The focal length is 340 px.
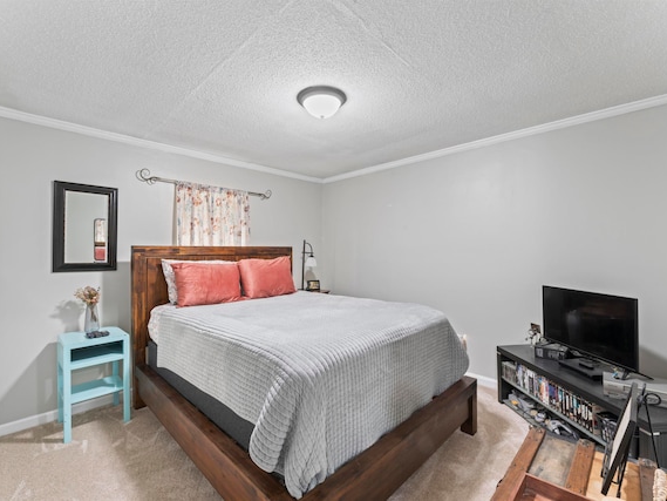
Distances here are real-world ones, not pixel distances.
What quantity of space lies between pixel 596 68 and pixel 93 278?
4.08m

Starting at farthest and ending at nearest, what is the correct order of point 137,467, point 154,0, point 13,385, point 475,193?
1. point 475,193
2. point 13,385
3. point 137,467
4. point 154,0

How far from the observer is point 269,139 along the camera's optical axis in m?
3.32

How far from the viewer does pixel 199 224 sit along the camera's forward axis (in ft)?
12.0

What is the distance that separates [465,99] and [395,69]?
2.35ft

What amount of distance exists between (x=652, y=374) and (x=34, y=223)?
488cm

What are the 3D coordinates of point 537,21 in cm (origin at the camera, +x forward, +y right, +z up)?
(167, 99, 111)

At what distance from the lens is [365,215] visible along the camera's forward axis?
4569 mm

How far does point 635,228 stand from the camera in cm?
261

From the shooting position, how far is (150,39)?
68.9 inches

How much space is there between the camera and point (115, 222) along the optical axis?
3.11m

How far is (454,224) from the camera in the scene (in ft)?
12.1

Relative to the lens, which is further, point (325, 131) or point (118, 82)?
point (325, 131)

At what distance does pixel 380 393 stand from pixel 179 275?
2.05 metres

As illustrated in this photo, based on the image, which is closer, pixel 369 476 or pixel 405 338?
pixel 369 476

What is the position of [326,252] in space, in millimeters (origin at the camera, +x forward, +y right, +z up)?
(5124, -108, -35)

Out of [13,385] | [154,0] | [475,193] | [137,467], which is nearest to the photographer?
[154,0]

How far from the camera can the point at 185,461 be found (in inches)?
86.7

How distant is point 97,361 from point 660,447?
12.0 feet

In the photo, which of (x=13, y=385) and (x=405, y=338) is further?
(x=13, y=385)

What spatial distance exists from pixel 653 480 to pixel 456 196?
9.29 ft

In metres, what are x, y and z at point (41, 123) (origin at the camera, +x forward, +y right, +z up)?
(2.71, -2.38, 1.03)

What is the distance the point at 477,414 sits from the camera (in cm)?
285
